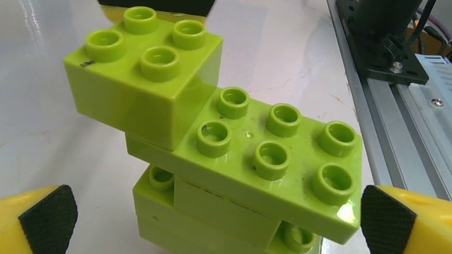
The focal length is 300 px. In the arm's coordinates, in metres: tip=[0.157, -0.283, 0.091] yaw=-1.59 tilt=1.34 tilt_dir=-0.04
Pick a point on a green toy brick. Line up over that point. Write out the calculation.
Green toy brick: at (220, 145)
Where the gripper would land: (217, 200)
Error right in the image ≈ -0.002 m
Error up in the image ≈ 0.000 m
Image right, in the arm's axes = (cos(yaw), sin(yaw)) = (cos(-1.59), sin(-1.59)) = (-0.019, -1.000)
Image up, in the arm's axes = (-sin(yaw), cos(yaw)) = (1.000, -0.019)
Move = error right * image right + error up * image up = -0.002 * (-0.019, -1.000) + 0.000 * (1.000, -0.019) = (0.000, 0.002) m
Goal = tip + move = (0.157, -0.283) + (0.000, 0.002) = (0.157, -0.281) m
Length of the move = sqrt(0.000^2 + 0.002^2) = 0.002 m
Lined up to begin with (within 0.02 m)? 0.002 < 0.02, so yes
